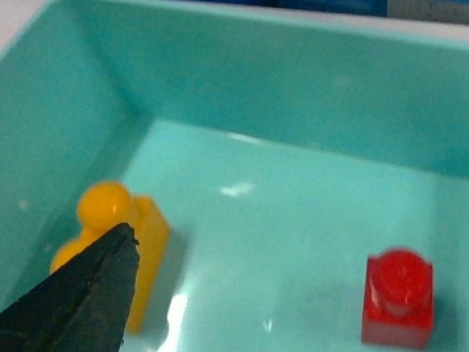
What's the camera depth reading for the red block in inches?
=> 8.8 inches
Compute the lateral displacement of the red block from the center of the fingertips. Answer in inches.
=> right 1.1 inches
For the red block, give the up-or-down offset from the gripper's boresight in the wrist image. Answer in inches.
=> down 4.3 inches
